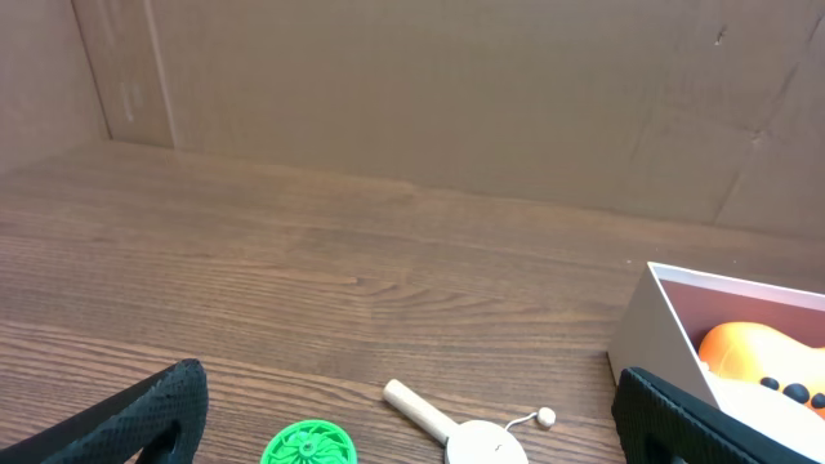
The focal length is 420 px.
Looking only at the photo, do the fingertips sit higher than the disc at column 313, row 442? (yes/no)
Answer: Yes.
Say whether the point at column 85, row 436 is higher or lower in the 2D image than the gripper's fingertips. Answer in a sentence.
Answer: In the 2D image, the point at column 85, row 436 appears lower than the gripper's fingertips.
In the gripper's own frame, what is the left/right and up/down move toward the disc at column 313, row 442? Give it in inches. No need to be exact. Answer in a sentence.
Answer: Aligning the claw with the disc at column 313, row 442 in the gripper frame takes 2 inches left and 5 inches down.
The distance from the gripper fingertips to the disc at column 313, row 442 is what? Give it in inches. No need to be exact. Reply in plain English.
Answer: Distance from the fingertips to the disc at column 313, row 442: 7 inches.
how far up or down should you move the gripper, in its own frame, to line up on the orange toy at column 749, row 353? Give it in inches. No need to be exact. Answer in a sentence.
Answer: For the arm to point straight at the orange toy at column 749, row 353, its up/down shift in the gripper frame is 5 inches down.
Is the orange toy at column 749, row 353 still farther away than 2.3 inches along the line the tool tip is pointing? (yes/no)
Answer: Yes.
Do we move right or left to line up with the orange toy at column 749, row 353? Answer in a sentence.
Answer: For alignment with the orange toy at column 749, row 353, the direction of travel is right.
